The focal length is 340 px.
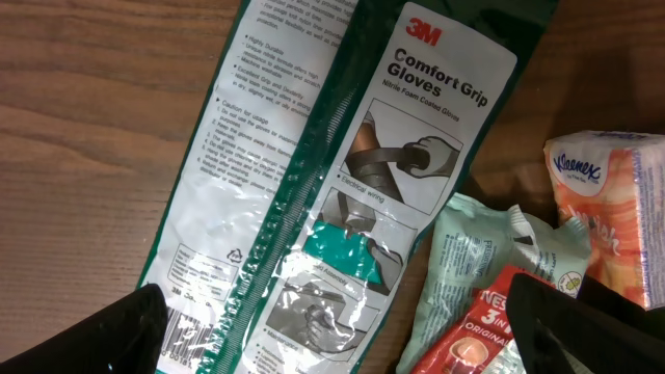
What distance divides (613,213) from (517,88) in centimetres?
7.5

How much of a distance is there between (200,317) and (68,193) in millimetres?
102

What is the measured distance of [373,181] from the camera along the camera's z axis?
0.17 metres

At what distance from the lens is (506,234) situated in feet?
0.55

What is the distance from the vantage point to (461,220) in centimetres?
17.0

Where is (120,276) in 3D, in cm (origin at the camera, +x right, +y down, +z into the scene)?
(-12.4, 5.4, 19.8)

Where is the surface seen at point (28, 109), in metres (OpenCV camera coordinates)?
(-0.161, -0.041, 0.179)

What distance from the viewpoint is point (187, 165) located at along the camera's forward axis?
175 mm

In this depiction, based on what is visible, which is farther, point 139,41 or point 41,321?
point 41,321

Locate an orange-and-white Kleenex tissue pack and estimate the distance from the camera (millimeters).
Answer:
(608, 219), 149 millimeters

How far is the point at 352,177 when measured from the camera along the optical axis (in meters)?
0.17

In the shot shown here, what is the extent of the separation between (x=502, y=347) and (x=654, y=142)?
0.362ft

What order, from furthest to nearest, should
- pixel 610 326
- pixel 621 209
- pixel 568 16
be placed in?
pixel 568 16 → pixel 621 209 → pixel 610 326

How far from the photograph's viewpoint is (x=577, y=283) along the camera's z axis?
0.16 m

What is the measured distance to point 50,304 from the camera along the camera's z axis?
0.663 feet

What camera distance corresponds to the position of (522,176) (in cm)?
18.6

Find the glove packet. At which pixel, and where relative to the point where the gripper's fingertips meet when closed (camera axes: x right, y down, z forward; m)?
(343, 156), offset (0.007, -0.049, 0.071)

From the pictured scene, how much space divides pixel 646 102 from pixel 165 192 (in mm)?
265

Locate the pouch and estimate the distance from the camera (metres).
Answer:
[488, 261], 0.167 metres

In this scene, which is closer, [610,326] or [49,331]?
[610,326]
